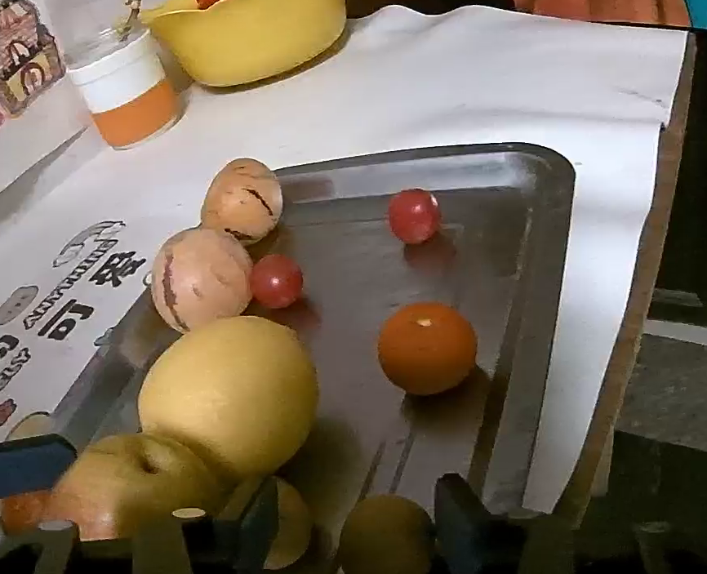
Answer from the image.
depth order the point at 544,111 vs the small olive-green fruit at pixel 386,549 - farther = point at 544,111
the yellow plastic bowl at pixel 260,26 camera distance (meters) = 0.50
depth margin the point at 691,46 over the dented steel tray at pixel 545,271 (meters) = 0.20
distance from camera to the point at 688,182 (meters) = 0.82
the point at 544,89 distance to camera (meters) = 0.40
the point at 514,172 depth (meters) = 0.30
